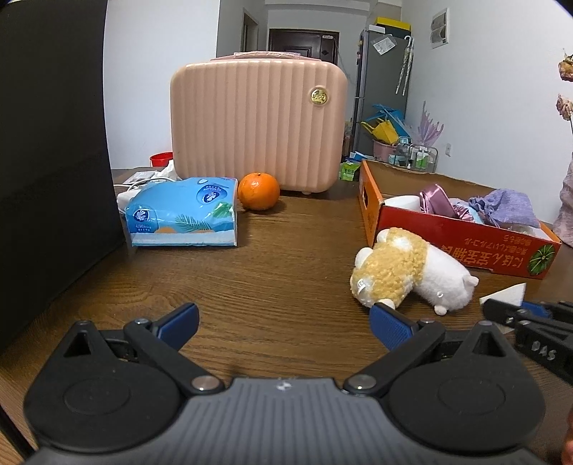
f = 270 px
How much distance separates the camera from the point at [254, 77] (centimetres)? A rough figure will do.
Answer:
Its depth is about 36 cm.
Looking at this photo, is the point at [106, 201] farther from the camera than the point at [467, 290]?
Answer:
yes
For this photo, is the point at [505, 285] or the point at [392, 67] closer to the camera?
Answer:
It's the point at [505, 285].
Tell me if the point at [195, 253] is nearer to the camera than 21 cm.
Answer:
no
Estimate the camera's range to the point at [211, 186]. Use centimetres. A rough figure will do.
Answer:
It's 32 cm away.
